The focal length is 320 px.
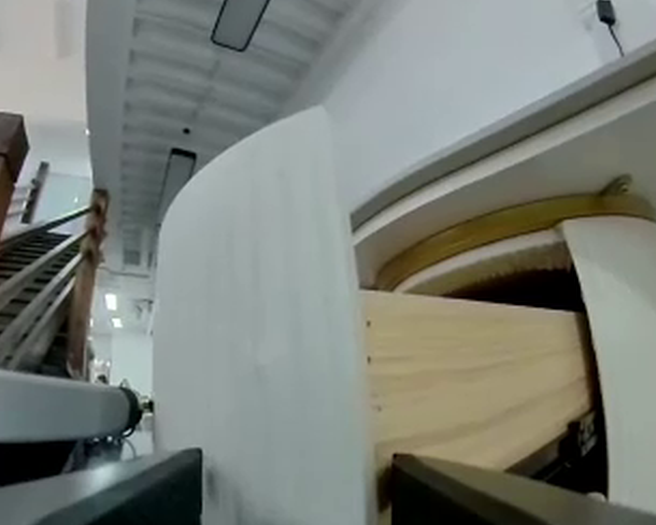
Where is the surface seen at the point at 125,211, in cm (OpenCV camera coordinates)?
(-230.8, -62.8, 335.3)

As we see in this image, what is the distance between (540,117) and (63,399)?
0.32 metres

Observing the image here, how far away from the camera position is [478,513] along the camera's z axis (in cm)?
4.9

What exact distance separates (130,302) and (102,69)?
295.0 centimetres

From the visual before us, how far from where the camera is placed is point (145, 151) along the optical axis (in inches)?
102.87

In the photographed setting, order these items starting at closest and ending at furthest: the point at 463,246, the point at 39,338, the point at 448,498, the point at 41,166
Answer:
1. the point at 448,498
2. the point at 463,246
3. the point at 39,338
4. the point at 41,166

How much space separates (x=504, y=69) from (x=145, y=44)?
2092 mm

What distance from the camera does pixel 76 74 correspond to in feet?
6.96

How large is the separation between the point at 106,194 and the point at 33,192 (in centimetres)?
95.9

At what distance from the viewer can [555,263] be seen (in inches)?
11.26

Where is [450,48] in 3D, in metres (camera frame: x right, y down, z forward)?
(0.429, -0.745, 1.015)

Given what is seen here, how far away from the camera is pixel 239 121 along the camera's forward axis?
2.55 metres

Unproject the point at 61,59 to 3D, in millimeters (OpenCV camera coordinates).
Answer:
(-2106, -1730, 1961)

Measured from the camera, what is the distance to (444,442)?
0.409 ft

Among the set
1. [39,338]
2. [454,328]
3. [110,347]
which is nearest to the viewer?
[454,328]

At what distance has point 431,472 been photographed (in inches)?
2.68

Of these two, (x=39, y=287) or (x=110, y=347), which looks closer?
(x=39, y=287)

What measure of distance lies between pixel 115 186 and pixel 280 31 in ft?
6.84

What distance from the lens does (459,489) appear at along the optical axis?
5.8cm

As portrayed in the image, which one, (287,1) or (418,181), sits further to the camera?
(287,1)

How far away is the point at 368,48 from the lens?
1464mm

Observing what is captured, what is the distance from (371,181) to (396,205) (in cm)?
105.8

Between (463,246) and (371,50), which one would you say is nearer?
(463,246)
